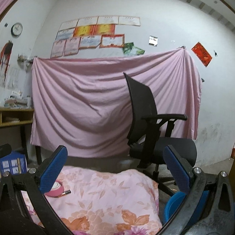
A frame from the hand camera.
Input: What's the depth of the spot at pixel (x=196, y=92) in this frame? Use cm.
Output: About 91 centimeters.
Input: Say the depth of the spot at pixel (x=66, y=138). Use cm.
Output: About 101 centimeters.
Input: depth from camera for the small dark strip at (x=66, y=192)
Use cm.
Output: About 21 centimeters.
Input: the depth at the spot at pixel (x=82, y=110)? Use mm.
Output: About 1020 millimeters.
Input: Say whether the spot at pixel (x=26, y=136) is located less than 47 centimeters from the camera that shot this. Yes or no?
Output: No.
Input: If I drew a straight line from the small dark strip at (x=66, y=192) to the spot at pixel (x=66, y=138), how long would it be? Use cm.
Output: About 88 centimeters.
